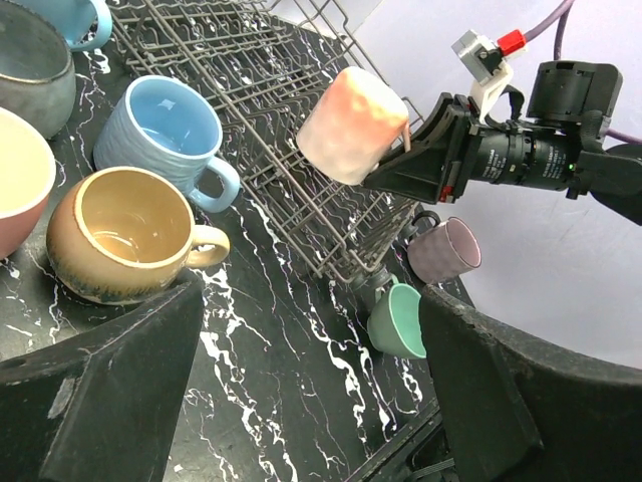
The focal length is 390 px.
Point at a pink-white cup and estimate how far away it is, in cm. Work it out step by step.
Pixel: (444, 251)
Edge pixels: (429, 211), (451, 277)
Apparent size = √((451 − 429)² + (277 − 211)²) = 70 px
True size ≈ 11.0 cm
Distance from the camera = focal length × true size / apparent size = 390 × 11.0 / 70 = 61.3 cm
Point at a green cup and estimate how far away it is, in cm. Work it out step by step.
Pixel: (386, 326)
Edge pixels: (391, 287), (398, 355)
Apparent size = √((398 − 391)² + (355 − 287)²) = 68 px
True size ≈ 8.2 cm
Distance from the camera = focal length × true size / apparent size = 390 × 8.2 / 68 = 47.0 cm
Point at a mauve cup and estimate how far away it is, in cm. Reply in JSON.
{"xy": [27, 165], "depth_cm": 24.3}
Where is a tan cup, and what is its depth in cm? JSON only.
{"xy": [123, 235], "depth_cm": 34.6}
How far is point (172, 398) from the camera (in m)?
0.119
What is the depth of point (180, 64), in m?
0.509
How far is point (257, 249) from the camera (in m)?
0.459
